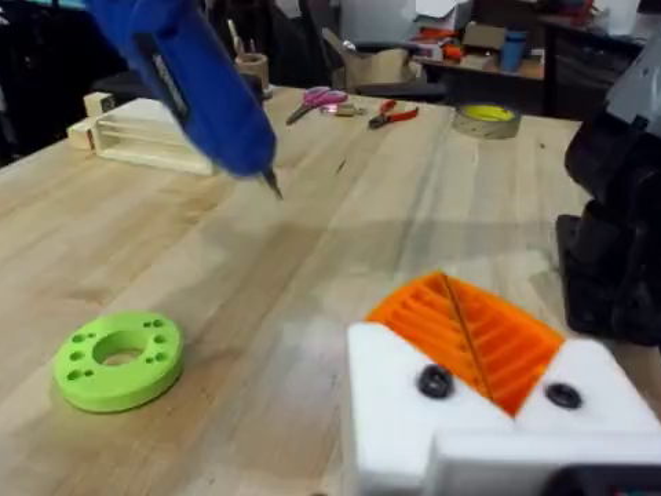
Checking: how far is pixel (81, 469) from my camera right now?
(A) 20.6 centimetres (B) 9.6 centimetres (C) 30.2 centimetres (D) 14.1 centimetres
(C) 30.2 centimetres
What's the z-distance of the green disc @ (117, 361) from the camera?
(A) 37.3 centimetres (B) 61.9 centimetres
(A) 37.3 centimetres
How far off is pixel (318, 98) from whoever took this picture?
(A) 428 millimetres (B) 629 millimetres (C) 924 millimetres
(C) 924 millimetres
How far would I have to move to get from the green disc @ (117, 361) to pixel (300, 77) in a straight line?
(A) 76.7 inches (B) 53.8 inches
(B) 53.8 inches
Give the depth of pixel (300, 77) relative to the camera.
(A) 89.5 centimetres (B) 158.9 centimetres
(B) 158.9 centimetres
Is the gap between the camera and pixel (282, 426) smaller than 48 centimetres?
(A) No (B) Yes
(B) Yes
